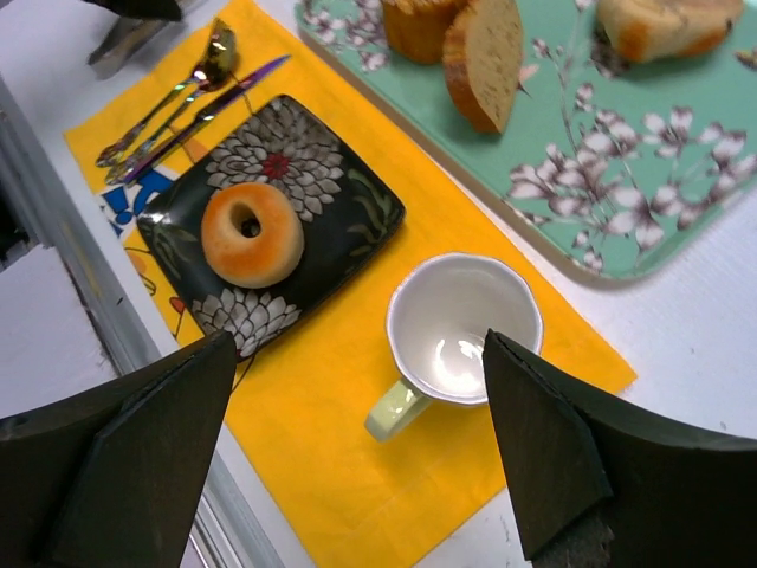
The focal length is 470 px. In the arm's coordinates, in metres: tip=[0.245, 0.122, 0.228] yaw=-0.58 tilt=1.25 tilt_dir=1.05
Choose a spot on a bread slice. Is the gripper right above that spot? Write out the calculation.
Bread slice: pixel (481, 58)
Where the gripper would land: (405, 393)
Gap right in the image: about 0.060 m
Gap up in the image: about 0.255 m
Image right, in the arm's axes = (cos(yaw), sin(yaw)) = (cos(-0.58), sin(-0.58)) = (0.836, -0.548)
Image up, in the arm's axes = (-sin(yaw), cos(yaw)) = (0.548, 0.836)
Move = gap right * image right + gap up * image up = 0.060 * (0.836, -0.548) + 0.255 * (0.548, 0.836) = (0.190, 0.180) m
Goal = tip + move = (0.245, 0.122) + (0.190, 0.180) = (0.435, 0.302) m
Distance to move = sqrt(0.190^2 + 0.180^2) = 0.262 m
Lined up (within 0.02 m)? 0.262 >= 0.02, so no
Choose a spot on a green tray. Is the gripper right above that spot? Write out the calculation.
Green tray: pixel (619, 159)
Where the gripper would land: (405, 393)
Gap right in the image: about 0.167 m
Gap up in the image: about 0.196 m
Image right, in the arm's axes = (cos(yaw), sin(yaw)) = (cos(-0.58), sin(-0.58)) = (0.836, -0.548)
Image up, in the arm's axes = (-sin(yaw), cos(yaw)) = (0.548, 0.836)
Move = gap right * image right + gap up * image up = 0.167 * (0.836, -0.548) + 0.196 * (0.548, 0.836) = (0.247, 0.072) m
Goal = tip + move = (0.245, 0.122) + (0.247, 0.072) = (0.492, 0.194) m
Distance to move = sqrt(0.247^2 + 0.072^2) = 0.257 m
Lined up (within 0.02 m)? 0.257 >= 0.02, so no
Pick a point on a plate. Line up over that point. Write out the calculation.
Plate: pixel (282, 147)
Where the gripper would land: (405, 393)
Gap right in the image: about -0.124 m
Gap up in the image: about 0.242 m
Image right, in the arm's axes = (cos(yaw), sin(yaw)) = (cos(-0.58), sin(-0.58)) = (0.836, -0.548)
Image up, in the arm's axes = (-sin(yaw), cos(yaw)) = (0.548, 0.836)
Move = gap right * image right + gap up * image up = -0.124 * (0.836, -0.548) + 0.242 * (0.548, 0.836) = (0.029, 0.270) m
Goal = tip + move = (0.245, 0.122) + (0.029, 0.270) = (0.274, 0.392) m
Distance to move = sqrt(0.029^2 + 0.270^2) = 0.272 m
Already lined up (within 0.02 m)? 0.272 >= 0.02, so no
